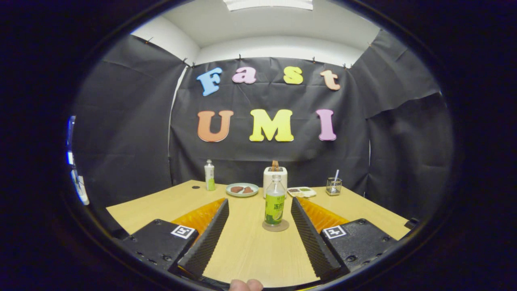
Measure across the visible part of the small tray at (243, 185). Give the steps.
Actual size ≈ 19.6 cm
Opposite edges: (225, 189), (258, 189)
Size in the image = 258 - 225 = 33 px
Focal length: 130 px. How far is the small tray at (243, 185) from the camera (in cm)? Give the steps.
Depth = focal length * actual size / size in the image = 130 * 19.6 / 33 = 77.2 cm
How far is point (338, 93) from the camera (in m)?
0.966
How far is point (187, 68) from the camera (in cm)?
100.0
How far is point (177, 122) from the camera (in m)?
0.943
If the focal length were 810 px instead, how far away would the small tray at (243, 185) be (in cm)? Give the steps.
Depth = focal length * actual size / size in the image = 810 * 19.6 / 33 = 481.1 cm
